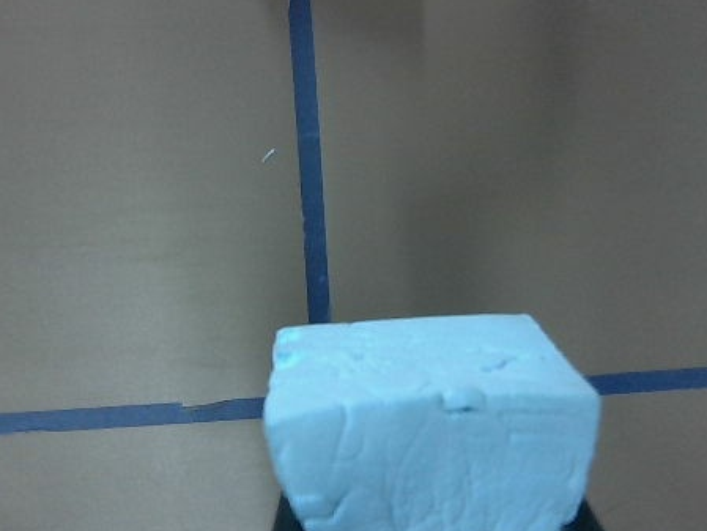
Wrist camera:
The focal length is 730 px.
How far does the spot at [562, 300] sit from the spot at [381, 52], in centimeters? 14 cm.
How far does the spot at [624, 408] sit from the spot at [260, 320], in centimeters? 18 cm.
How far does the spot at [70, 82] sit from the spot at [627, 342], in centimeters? 28 cm.
